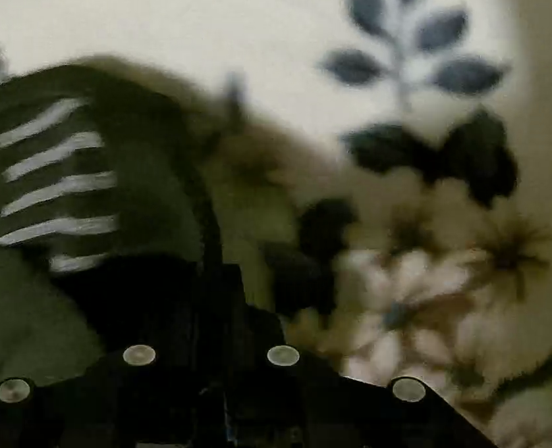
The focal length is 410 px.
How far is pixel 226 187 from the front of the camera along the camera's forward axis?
6.33 inches

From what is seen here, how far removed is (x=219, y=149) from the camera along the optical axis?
15.8cm

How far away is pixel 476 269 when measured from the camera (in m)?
0.13

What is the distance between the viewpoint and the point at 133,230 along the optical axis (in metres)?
0.16

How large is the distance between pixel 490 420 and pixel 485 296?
0.202 feet

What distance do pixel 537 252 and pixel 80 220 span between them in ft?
0.60

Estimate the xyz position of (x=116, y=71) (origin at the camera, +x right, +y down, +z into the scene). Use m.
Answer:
(-0.071, -0.069, 0.166)

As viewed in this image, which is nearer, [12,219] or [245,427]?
[245,427]

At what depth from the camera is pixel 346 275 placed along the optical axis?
153mm

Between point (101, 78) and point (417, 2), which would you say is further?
point (101, 78)

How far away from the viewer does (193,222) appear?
153 mm

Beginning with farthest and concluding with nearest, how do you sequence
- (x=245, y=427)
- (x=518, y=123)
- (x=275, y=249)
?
(x=275, y=249)
(x=518, y=123)
(x=245, y=427)

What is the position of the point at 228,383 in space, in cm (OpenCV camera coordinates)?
(-0.9, 3.4, 8.2)

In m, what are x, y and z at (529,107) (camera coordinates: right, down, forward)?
(0.086, -0.034, 0.113)

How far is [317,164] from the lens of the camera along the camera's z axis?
145 mm

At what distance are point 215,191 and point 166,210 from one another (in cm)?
2.1

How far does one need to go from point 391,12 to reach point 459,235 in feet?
0.26

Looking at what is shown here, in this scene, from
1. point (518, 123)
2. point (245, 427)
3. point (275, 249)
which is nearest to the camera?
point (245, 427)

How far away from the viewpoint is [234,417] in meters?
0.08

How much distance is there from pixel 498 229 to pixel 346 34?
8.6 centimetres

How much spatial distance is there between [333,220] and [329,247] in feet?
0.04

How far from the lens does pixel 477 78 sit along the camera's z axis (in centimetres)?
11.7

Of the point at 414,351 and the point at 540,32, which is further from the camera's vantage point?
the point at 414,351
